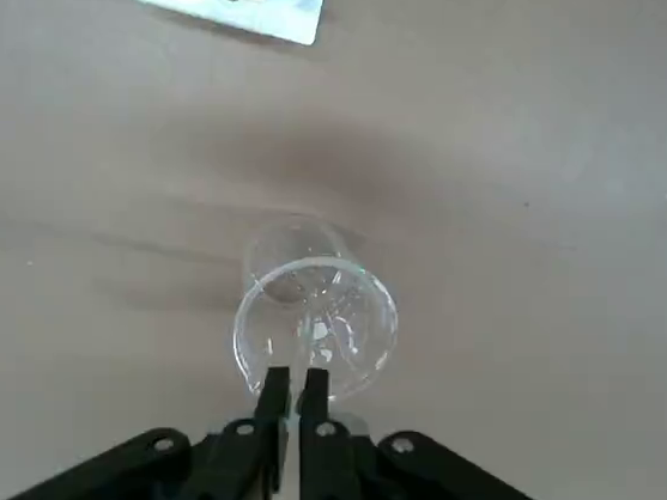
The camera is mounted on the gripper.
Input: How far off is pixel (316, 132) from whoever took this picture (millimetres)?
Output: 287 millimetres
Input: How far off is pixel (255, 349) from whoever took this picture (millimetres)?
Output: 320 millimetres
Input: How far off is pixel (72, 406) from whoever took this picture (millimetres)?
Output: 314 millimetres
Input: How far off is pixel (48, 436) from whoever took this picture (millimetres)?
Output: 318 millimetres
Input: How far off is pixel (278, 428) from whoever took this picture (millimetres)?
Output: 120 millimetres
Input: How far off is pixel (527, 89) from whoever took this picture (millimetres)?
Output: 302 millimetres
